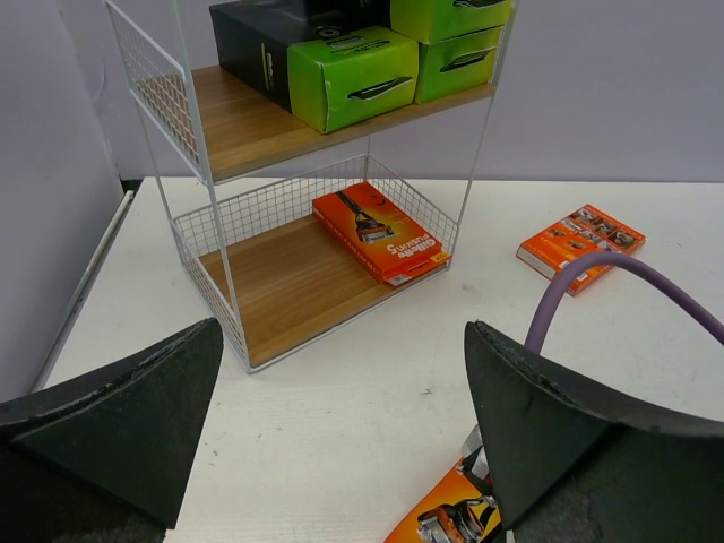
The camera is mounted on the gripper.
Query: How far from the point at x=647, y=179 is the point at x=151, y=312?
Options: 84.1 cm | 38.8 cm | 17.9 cm | 182.5 cm
Result: 84.1 cm
Query: How far does the camera sit from the point at x=502, y=184?
Options: 29.1 cm | 122.7 cm | 47.0 cm | 75.9 cm
Result: 75.9 cm
Query: What's the depth of the point at x=264, y=365 in this frame?
Options: 15.1 cm | 26.9 cm | 85.8 cm | 48.1 cm
Result: 48.1 cm
Query: distance from camera to the point at x=546, y=476?
Options: 8.5 cm | 5.7 cm
Result: 8.5 cm
Query: How far away does the point at x=647, y=179 sit from the point where this was shot?
Options: 79.3 cm | 389.9 cm | 134.9 cm | 229.3 cm
Result: 79.3 cm
Query: What's the z-distance of the point at x=641, y=153 from the camera?
Options: 120.2 cm | 75.3 cm
Result: 75.3 cm
Query: I want to know how far the point at x=282, y=436 is from the camera.
Options: 43.0 cm | 24.4 cm | 75.7 cm | 13.9 cm
Result: 43.0 cm
